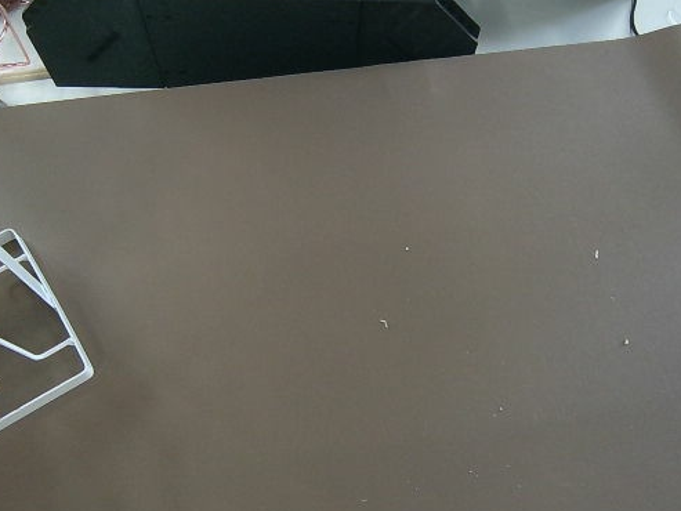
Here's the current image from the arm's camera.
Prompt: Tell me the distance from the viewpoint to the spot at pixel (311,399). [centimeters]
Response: 45cm

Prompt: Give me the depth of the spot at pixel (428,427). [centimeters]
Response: 44cm

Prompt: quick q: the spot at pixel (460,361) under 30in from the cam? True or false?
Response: true

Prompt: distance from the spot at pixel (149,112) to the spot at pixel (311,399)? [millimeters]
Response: 277mm

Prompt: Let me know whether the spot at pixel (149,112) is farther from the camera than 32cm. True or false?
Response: true

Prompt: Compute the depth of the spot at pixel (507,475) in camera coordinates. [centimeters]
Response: 43cm

